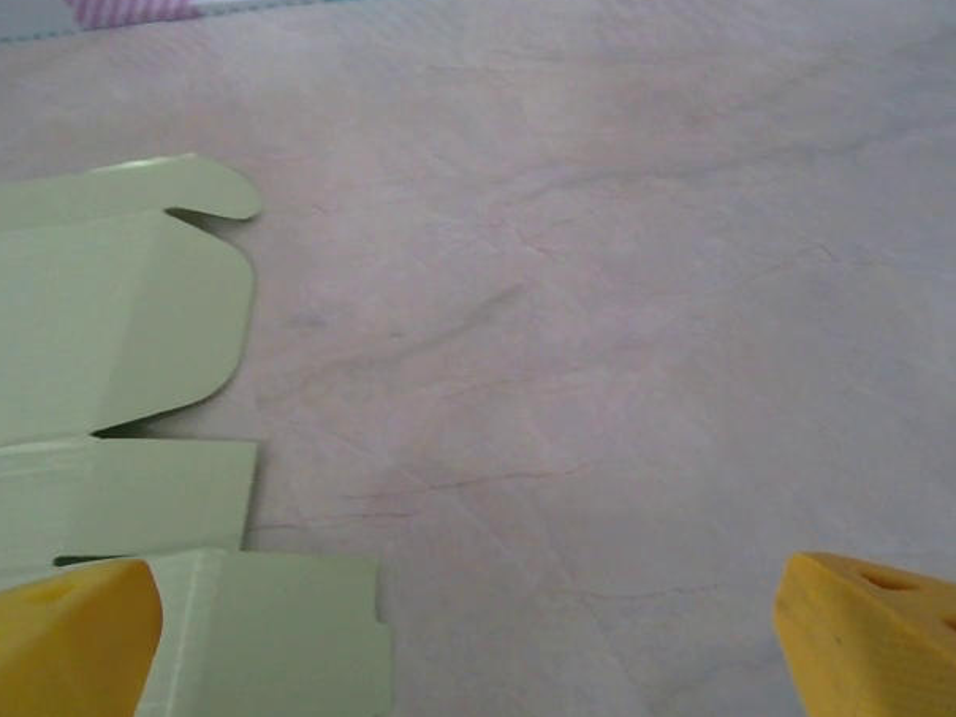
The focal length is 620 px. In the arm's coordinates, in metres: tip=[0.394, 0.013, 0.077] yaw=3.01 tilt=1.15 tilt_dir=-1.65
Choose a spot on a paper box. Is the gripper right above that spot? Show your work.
Paper box: at (100, 341)
Spot straight below the gripper: (498, 685)
Offset right in the image ~ -0.141 m
Offset up in the image ~ 0.117 m
Image right, in the arm's axes = (cos(yaw), sin(yaw)) = (cos(3.01), sin(3.01)) = (-0.991, 0.131)
Image up, in the arm's axes = (-sin(yaw), cos(yaw)) = (-0.131, -0.991)
Move = offset right * image right + offset up * image up = -0.141 * (-0.991, 0.131) + 0.117 * (-0.131, -0.991) = (0.124, -0.134) m
Target = tip + move = (0.394, 0.013) + (0.124, -0.134) = (0.518, -0.121) m
Length of the move = sqrt(0.124**2 + (-0.134)**2) = 0.183 m
Lined up (within 0.02 m)? 0.183 >= 0.02, so no
